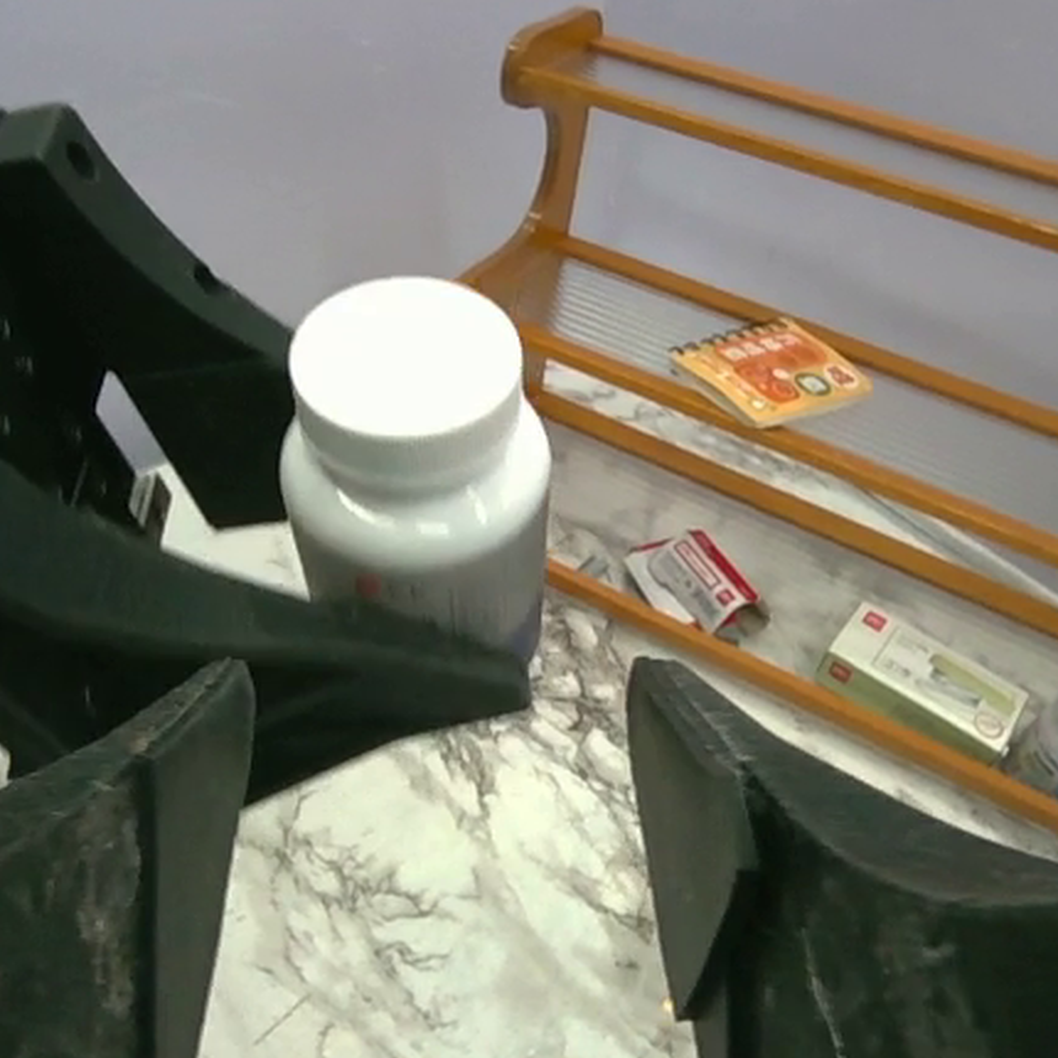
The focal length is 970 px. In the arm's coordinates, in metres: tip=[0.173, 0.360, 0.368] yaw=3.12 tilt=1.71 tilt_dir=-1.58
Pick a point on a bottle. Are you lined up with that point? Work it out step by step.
Bottle: at (414, 466)
Spot straight below the gripper: below the picture
Error right in the picture ≈ -0.006 m
Error up in the picture ≈ 0.026 m
Picture right, in the arm's axes = (cos(yaw), sin(yaw)) = (cos(3.12), sin(3.12)) = (-1.000, 0.022)
Picture up, in the arm's axes = (-sin(yaw), cos(yaw)) = (-0.022, -1.000)
Move = error right · picture right + error up · picture up = -0.006 · (-1.000, 0.022) + 0.026 · (-0.022, -1.000) = (0.005, -0.026) m
New position = tip + move = (0.173, 0.360) + (0.005, -0.026) = (0.178, 0.334) m
Distance to move = √(0.005² + (-0.026)²) = 0.026 m
Lined up (within 0.02 m)? 0.026 ≥ 0.02, so no
